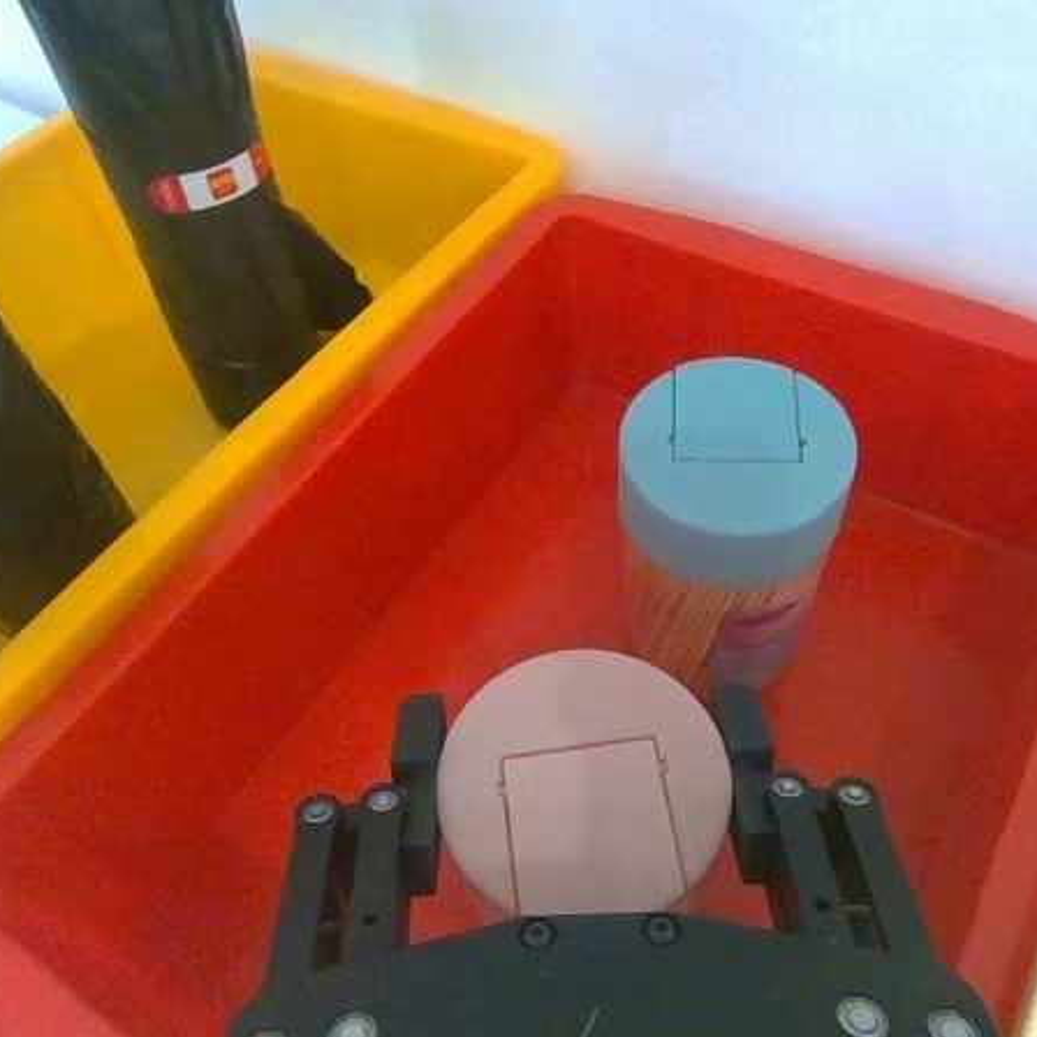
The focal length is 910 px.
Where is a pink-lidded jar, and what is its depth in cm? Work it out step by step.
Pixel: (586, 811)
Opposite edges: (436, 785), (727, 777)
Size in pixels = √((727 − 436)² + (785 − 777)²) = 291 px
Physical size ≈ 4.8 cm
Depth = focal length × physical size ÷ size in pixels = 910 × 4.8 ÷ 291 = 15.0 cm
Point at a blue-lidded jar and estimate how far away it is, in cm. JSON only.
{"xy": [739, 498], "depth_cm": 18.1}
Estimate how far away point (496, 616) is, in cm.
26.4
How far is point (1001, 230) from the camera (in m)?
0.230
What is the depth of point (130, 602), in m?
0.196
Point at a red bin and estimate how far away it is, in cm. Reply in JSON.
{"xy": [910, 299], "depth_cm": 23.2}
